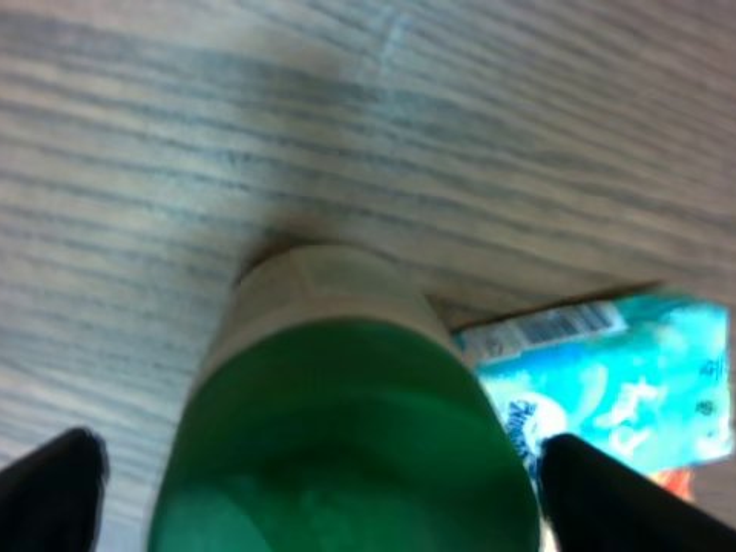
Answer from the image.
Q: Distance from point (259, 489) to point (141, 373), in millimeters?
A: About 103 millimeters.
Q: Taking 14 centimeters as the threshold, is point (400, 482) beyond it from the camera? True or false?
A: false
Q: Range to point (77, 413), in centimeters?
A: Around 15.7 centimeters.
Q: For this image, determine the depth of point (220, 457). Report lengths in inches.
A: I'd say 2.7 inches.
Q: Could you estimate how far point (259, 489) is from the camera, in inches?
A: The camera is 2.8 inches from point (259, 489).
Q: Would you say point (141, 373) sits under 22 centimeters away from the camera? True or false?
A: true
